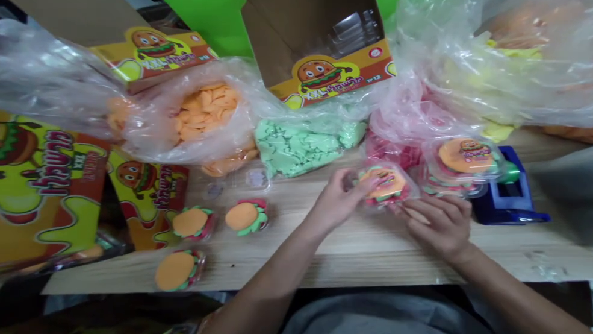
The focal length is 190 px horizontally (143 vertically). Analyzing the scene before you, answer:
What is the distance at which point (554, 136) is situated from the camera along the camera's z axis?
0.270 m

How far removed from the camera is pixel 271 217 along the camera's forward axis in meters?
0.373

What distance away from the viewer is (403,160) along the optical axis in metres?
0.318

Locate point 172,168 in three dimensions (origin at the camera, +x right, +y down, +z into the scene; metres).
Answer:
(-0.258, 0.002, 0.464)

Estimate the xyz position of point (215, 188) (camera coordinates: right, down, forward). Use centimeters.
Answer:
(-16.7, 5.8, 45.2)

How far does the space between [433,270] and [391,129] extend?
0.287 metres

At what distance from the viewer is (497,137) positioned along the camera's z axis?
288mm

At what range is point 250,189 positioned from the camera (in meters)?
0.426

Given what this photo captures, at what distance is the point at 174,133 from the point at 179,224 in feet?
0.858

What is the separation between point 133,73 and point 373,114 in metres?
0.456

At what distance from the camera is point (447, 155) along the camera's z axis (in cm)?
20.1

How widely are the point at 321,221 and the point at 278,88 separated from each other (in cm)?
26.6

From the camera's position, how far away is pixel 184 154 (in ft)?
1.174

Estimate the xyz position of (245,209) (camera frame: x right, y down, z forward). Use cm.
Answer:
(-8.4, 9.7, 36.0)

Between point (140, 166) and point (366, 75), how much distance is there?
44.0cm

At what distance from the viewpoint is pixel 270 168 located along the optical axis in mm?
412

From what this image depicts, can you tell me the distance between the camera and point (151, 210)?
39.3cm

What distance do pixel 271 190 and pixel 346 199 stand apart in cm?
21.7
